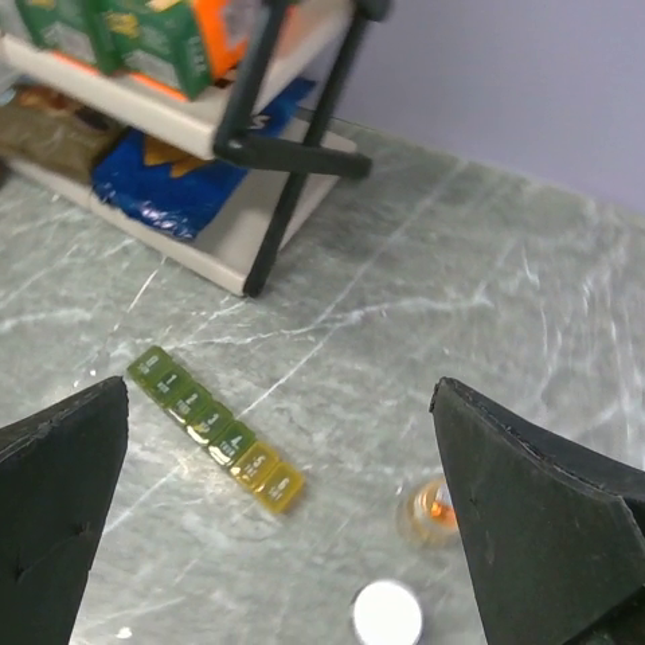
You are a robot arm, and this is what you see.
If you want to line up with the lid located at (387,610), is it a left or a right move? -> right
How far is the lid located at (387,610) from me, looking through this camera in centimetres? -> 36 cm
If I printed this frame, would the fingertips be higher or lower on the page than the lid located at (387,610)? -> higher
